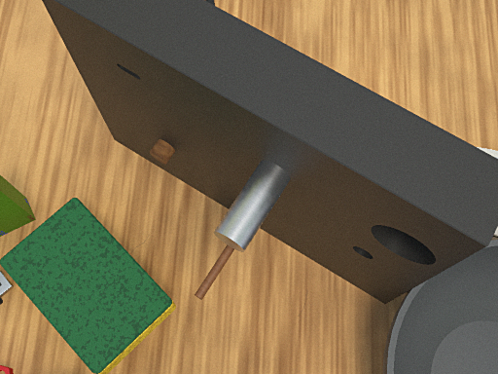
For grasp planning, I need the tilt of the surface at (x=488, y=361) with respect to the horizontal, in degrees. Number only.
0
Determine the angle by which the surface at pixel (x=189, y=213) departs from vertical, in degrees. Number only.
90
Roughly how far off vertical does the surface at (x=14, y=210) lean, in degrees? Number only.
0
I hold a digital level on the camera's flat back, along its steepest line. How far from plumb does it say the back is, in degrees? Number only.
71
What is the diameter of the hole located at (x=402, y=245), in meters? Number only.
0.032
